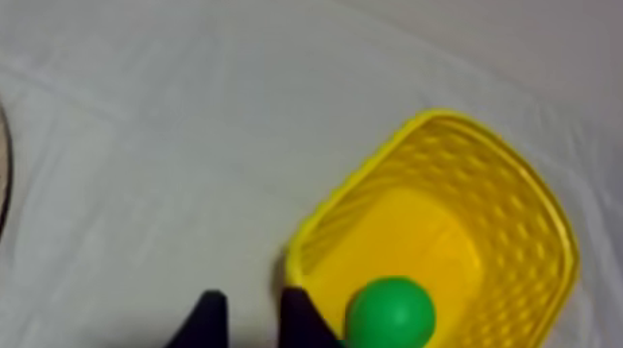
In three-dimensional space, how far apart are the spot at pixel (499, 254) and the yellow basket at (506, 200)?
=> Around 0.052 meters, point to point.
What's the depth to the green pear at (389, 323)?
=> Maybe 0.356 meters.
Depth to the yellow basket at (506, 200), please.
=> Approximately 0.406 meters.
Along the viewing direction, how far away is the spot at pixel (23, 107)?
=> Roughly 0.394 meters from the viewpoint.
How far do you reckon the green pear at (389, 323) is from the spot at pixel (603, 101)?
=> Estimated: 0.386 meters.
Tell me whether the spot at pixel (603, 101) is closer to the camera than the spot at pixel (499, 254). (Y/N)
=> N
What is the depth value of the spot at pixel (14, 186)?
=> Close to 0.364 meters.
What is the depth value of the spot at pixel (157, 95)?
=> About 0.432 meters.
